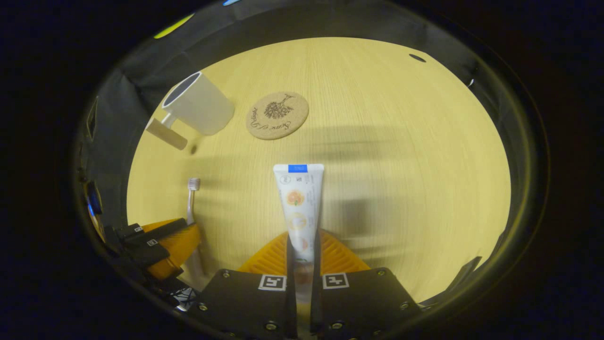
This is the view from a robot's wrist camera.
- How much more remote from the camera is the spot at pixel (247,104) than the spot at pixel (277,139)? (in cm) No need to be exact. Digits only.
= 3
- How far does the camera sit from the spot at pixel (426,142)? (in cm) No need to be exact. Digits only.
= 14
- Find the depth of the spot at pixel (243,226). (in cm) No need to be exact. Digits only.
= 16
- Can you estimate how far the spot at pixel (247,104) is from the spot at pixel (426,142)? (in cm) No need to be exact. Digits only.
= 26
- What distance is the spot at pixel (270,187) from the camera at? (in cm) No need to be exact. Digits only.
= 16
